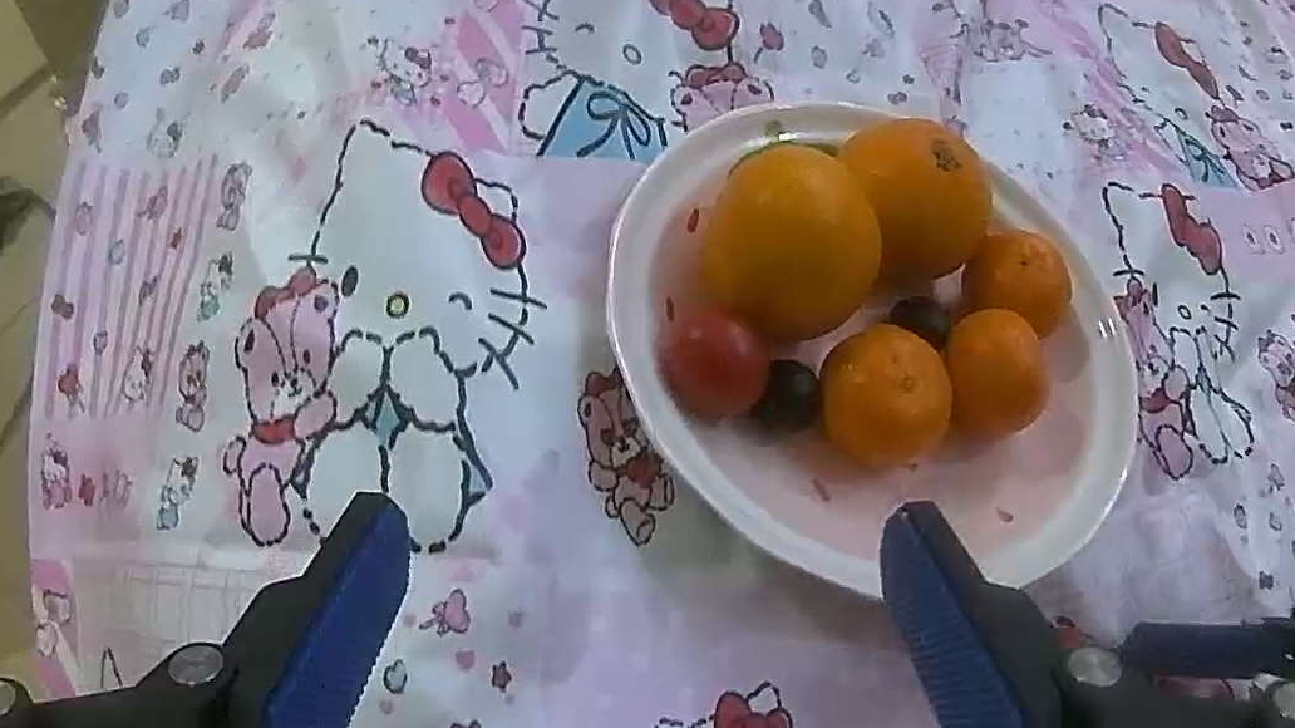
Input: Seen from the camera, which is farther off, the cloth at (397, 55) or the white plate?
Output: The cloth.
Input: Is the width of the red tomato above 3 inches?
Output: No.
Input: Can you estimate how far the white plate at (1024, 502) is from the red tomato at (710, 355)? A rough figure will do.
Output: Approximately 5 inches.
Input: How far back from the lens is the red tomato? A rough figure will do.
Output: Approximately 9 inches.
